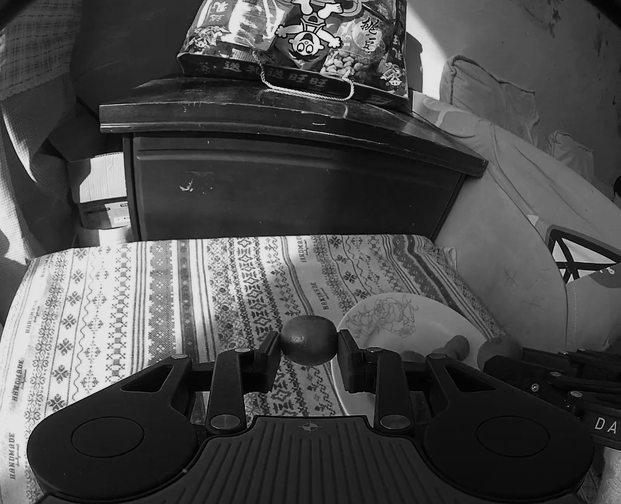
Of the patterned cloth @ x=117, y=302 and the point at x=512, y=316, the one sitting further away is the point at x=512, y=316.
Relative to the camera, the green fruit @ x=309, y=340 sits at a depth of 137mm.
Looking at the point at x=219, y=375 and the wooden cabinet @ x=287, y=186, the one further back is the wooden cabinet @ x=287, y=186.
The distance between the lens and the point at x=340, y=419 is 62mm.
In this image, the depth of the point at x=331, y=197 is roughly 349mm.
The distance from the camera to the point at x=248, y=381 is 99mm.
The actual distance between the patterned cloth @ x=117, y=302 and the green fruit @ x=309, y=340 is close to 213mm.
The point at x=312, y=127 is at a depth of 266mm.
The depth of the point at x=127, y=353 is 204mm.
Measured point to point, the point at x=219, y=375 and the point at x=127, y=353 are 183mm apart.
